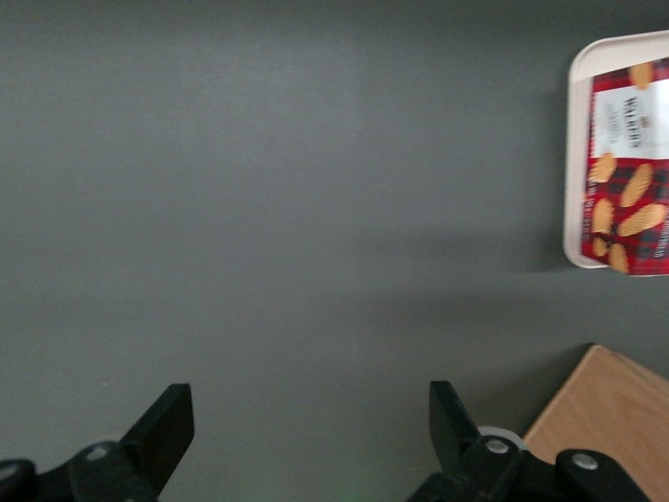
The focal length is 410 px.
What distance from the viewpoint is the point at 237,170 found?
20.39 inches

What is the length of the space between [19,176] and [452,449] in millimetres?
643

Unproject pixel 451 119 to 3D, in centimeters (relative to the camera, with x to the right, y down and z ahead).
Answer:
(13.6, -16.4, 48.6)

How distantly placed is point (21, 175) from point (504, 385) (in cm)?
72.1

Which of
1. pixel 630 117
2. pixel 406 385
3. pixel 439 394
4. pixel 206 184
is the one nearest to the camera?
pixel 439 394

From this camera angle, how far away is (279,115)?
49.7 cm

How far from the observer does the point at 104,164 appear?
526mm

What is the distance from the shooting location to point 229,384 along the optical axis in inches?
23.68

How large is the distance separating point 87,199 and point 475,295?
535 mm

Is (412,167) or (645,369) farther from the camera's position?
(645,369)

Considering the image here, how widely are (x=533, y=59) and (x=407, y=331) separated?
1.207 feet

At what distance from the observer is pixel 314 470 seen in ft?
2.077

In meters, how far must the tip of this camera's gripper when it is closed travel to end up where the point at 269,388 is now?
0.467

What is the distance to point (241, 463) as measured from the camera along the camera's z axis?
0.639 meters

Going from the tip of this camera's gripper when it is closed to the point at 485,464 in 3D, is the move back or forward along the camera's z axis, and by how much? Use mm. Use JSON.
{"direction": "back", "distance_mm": 67}

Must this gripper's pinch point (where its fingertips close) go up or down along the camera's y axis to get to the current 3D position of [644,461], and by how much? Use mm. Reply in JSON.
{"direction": "down", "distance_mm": 158}

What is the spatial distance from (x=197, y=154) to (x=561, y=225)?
1.549ft

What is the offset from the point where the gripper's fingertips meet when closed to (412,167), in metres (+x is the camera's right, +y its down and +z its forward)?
(0.105, -0.162, 0.340)

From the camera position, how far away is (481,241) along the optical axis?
52.2cm

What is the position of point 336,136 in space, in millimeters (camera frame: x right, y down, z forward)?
(-2, -148, 499)

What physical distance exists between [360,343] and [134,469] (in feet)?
1.589

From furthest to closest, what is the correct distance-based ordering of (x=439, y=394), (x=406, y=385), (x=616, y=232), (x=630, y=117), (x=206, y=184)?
(x=406, y=385) > (x=206, y=184) > (x=616, y=232) > (x=630, y=117) > (x=439, y=394)

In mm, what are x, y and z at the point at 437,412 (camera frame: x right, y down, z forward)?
(34, 52, 136)

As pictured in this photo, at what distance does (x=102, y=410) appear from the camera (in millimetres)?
629

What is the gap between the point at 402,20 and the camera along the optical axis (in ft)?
1.513

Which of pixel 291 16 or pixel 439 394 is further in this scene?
pixel 291 16
